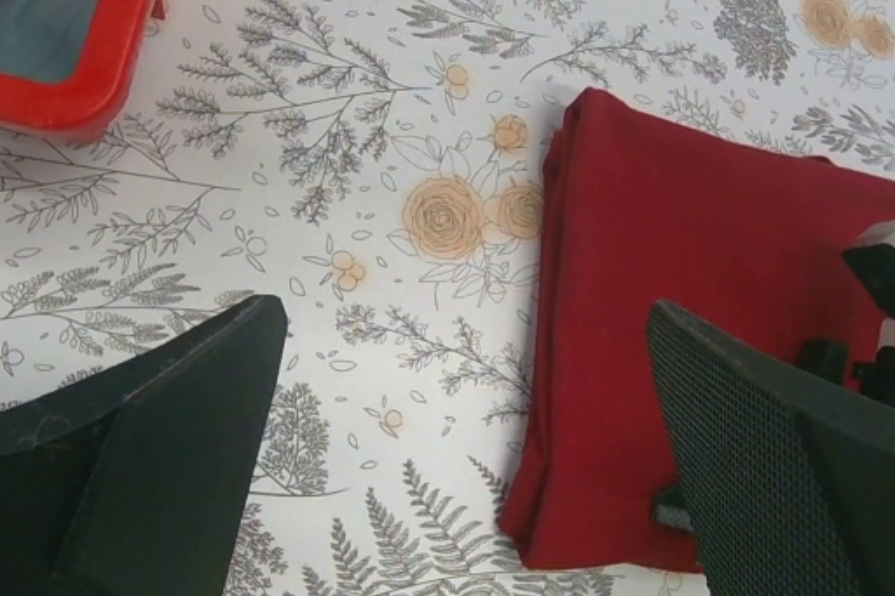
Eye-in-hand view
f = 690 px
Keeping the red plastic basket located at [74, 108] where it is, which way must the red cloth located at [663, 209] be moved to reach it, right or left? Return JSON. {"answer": "left"}
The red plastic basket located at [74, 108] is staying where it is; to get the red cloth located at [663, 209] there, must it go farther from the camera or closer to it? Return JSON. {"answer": "closer"}
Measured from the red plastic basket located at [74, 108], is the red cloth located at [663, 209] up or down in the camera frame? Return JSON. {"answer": "down"}
